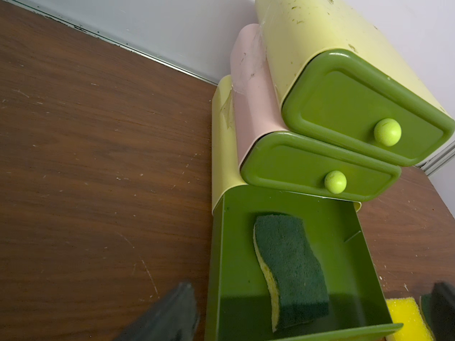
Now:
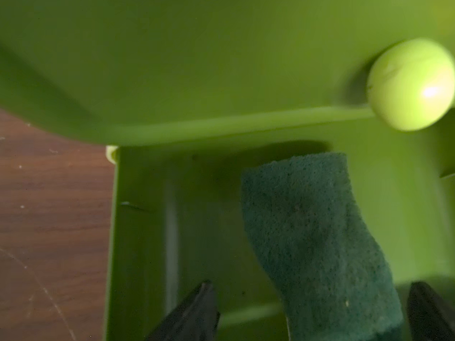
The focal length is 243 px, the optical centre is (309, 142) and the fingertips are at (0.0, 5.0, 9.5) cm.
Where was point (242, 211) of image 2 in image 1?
[257, 234]
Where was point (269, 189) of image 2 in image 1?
[270, 226]
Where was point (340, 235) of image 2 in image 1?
[301, 253]
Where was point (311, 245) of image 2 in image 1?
[289, 254]
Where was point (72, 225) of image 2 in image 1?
[160, 230]
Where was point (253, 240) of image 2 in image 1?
[262, 248]
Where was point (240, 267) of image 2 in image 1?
[247, 267]
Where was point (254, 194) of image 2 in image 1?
[264, 227]
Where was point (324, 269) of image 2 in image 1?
[295, 266]
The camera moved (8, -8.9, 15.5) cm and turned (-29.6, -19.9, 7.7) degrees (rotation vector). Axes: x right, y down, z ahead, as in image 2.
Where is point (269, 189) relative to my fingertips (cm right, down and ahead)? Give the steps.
Match in image 1: (270, 226)
Lens distortion: small, but non-square pixels can throw off triangulation
Depth by eye ≈ 13.0 cm
Right of the camera ≈ -2.2 cm
Down from the camera ≈ 2.3 cm
Offset = (right, down, depth) - fingertips = (-2.2, 2.3, 13.0) - (0.0, 5.0, 9.5) = (-2.2, -2.7, 3.5) cm
Between the fingers? no
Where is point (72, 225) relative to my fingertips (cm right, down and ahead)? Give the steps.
Match in image 1: (160, 230)
Lens distortion: small
Corrected for the turn = (160, 230) rotated by (29.6, 19.9, -7.7) degrees = (268, 108)
Shift in x = 268 - 72 = 196 px
Pixels from centre = 268 - 309 = -41 px
Depth = (focal length × move right - pixels from centre × move ahead) / shift = (243 × 8 - (-41) × 15.5) / 196 = (1944 - (-635.5)) / 196 = 2579.5 / 196 = 13.2 cm
Right of the camera ≈ -13.0 cm
Down from the camera ≈ 4.2 cm
Offset = (right, down, depth) - fingertips = (-13.0, 4.2, 13.2) - (0.0, 5.0, 9.5) = (-13.0, -0.8, 3.7) cm
Between the fingers? no
